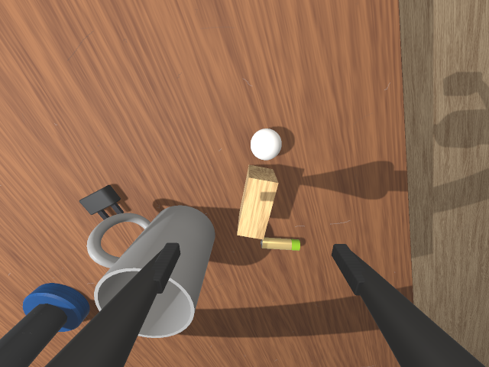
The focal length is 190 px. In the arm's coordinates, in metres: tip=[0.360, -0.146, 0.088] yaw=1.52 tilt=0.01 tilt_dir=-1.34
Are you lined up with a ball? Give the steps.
Ball: at (266, 144)
Going straight down, the gripper lands at: (253, 196)
Gap right in the image ≈ 0.012 m
Gap up in the image ≈ 0.049 m
Image right, in the arm's axes = (cos(yaw), sin(yaw)) = (cos(1.52), sin(1.52)) = (0.051, 0.999)
Image up, in the arm's axes = (-sin(yaw), cos(yaw)) = (-0.999, 0.051)
Move = gap right × image right + gap up × image up = 0.012 × (0.051, 0.999) + 0.049 × (-0.999, 0.051) = (-0.048, 0.014) m
Goal = tip + move = (0.360, -0.146) + (-0.048, 0.014) = (0.312, -0.132) m
Length of the move = √((-0.048)² + 0.014²) = 0.050 m
Lined up (within 0.02 m)? 0.050 ≥ 0.02, so no
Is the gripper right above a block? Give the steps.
Block: at (257, 202)
Going straight down, the gripper lands at: (253, 196)
Gap right in the image ≈ 0.004 m
Gap up in the image ≈ -0.007 m
Image right, in the arm's axes = (cos(yaw), sin(yaw)) = (cos(1.52), sin(1.52)) = (0.051, 0.999)
Image up, in the arm's axes = (-sin(yaw), cos(yaw)) = (-0.999, 0.051)
Move = gap right × image right + gap up × image up = 0.004 × (0.051, 0.999) + (-0.007) × (-0.999, 0.051) = (0.007, 0.004) m
Goal = tip + move = (0.360, -0.146) + (0.007, 0.004) = (0.367, -0.142) m
Length of the move = √(0.007² + 0.004²) = 0.008 m
Lined up (within 0.02 m)? 0.008 < 0.02, so yes
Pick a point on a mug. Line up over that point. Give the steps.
Mug: at (185, 273)
Going straight down, the gripper lands at: (253, 196)
Gap right in the image ≈ -0.059 m
Gap up in the image ≈ -0.052 m
Image right, in the arm's axes = (cos(yaw), sin(yaw)) = (cos(1.52), sin(1.52)) = (0.051, 0.999)
Image up, in the arm's axes = (-sin(yaw), cos(yaw)) = (-0.999, 0.051)
Move = gap right × image right + gap up × image up = -0.059 × (0.051, 0.999) + (-0.052) × (-0.999, 0.051) = (0.049, -0.062) m
Goal = tip + move = (0.360, -0.146) + (0.049, -0.062) = (0.409, -0.208) m
Length of the move = √(0.049² + (-0.062)²) = 0.079 m
Lined up already (within 0.02 m)? 0.079 ≥ 0.02, so no
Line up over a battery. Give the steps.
Battery: at (280, 244)
Going straight down, the gripper lands at: (253, 196)
Gap right in the image ≈ 0.037 m
Gap up in the image ≈ -0.084 m
Image right, in the arm's axes = (cos(yaw), sin(yaw)) = (cos(1.52), sin(1.52)) = (0.051, 0.999)
Image up, in the arm's axes = (-sin(yaw), cos(yaw)) = (-0.999, 0.051)
Move = gap right × image right + gap up × image up = 0.037 × (0.051, 0.999) + (-0.084) × (-0.999, 0.051) = (0.086, 0.033) m
Goal = tip + move = (0.360, -0.146) + (0.086, 0.033) = (0.446, -0.113) m
Length of the move = √(0.086² + 0.033²) = 0.092 m
Lined up already (within 0.02 m)? 0.092 ≥ 0.02, so no
